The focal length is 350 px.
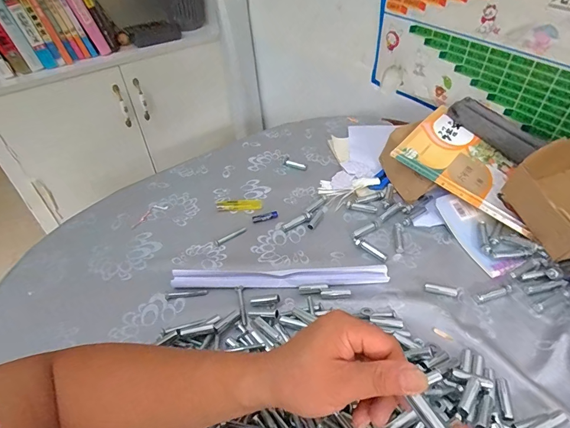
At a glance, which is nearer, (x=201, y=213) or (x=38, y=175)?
(x=201, y=213)

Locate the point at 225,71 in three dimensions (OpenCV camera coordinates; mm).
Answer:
(-216, -514, 1282)

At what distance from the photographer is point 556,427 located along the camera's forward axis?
1.127 ft

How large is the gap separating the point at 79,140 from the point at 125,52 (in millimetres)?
322

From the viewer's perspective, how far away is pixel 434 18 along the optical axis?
2.189 feet

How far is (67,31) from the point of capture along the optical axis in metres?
0.960

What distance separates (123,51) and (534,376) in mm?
1206

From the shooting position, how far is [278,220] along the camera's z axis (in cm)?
58.1

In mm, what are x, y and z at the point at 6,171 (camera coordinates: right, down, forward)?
(-821, -125, 1050)

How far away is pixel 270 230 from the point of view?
0.568 m

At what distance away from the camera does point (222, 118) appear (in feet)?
4.376

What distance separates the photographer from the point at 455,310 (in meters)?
0.450

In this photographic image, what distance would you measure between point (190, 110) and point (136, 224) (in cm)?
78.5

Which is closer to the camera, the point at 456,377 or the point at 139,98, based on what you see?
the point at 456,377

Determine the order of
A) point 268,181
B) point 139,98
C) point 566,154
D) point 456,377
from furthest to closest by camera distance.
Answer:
point 139,98
point 268,181
point 566,154
point 456,377

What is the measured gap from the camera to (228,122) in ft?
4.439

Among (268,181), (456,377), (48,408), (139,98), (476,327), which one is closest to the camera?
(48,408)

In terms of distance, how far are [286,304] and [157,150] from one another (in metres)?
0.980

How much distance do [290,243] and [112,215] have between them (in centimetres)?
30.9

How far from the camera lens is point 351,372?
26.1cm

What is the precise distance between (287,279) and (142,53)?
92.4 centimetres

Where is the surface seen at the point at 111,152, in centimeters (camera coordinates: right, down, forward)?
(-59.6, -21.0, 121.8)

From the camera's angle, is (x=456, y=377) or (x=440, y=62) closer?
(x=456, y=377)
